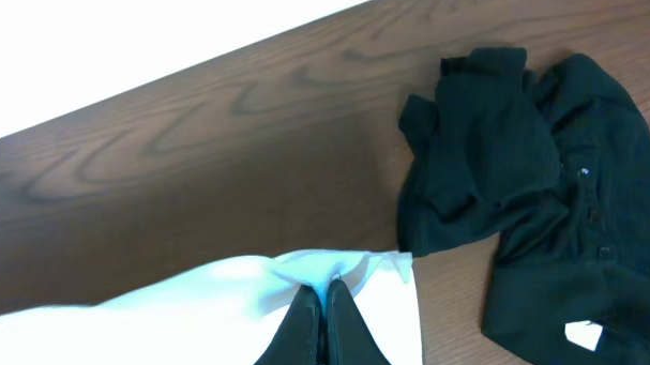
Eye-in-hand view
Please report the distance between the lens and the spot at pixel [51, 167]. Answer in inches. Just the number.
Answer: 19.4
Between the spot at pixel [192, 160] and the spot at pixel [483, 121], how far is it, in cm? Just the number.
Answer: 35.5
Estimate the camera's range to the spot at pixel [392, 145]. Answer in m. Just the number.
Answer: 0.426
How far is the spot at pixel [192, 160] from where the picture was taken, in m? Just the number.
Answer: 0.462
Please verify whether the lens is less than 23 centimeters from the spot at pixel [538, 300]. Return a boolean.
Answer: false
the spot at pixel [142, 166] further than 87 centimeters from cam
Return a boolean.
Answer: false
